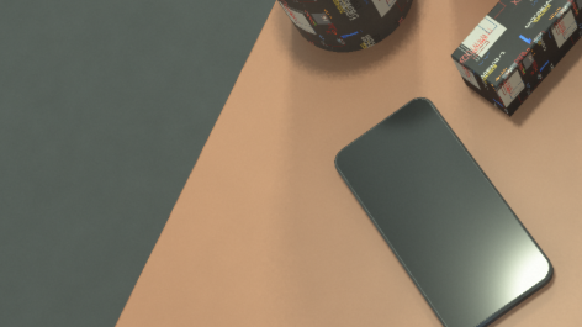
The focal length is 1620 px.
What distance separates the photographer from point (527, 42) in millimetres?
987

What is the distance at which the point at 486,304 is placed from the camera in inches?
38.03

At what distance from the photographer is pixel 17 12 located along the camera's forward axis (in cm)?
201.0

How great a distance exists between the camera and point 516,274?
38.09 inches

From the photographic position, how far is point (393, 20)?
105.7 cm

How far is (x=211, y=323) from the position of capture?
103.0 cm

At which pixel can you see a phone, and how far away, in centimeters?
[443, 219], 99.8 centimeters

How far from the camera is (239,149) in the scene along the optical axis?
3.526ft
